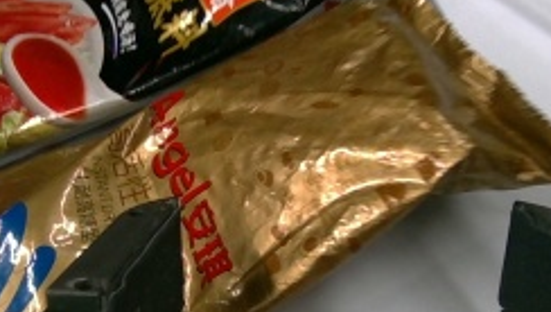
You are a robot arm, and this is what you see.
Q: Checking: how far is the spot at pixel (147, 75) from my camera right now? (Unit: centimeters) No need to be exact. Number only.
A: 16
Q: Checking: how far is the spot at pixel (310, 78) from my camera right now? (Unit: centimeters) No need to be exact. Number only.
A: 13
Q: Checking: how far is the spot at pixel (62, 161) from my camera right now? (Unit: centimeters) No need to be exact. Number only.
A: 15
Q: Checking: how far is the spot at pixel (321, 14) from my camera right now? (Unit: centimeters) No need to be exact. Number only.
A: 15
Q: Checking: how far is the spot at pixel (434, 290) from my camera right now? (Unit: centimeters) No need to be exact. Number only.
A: 12
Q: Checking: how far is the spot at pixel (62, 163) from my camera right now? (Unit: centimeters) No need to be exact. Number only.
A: 15
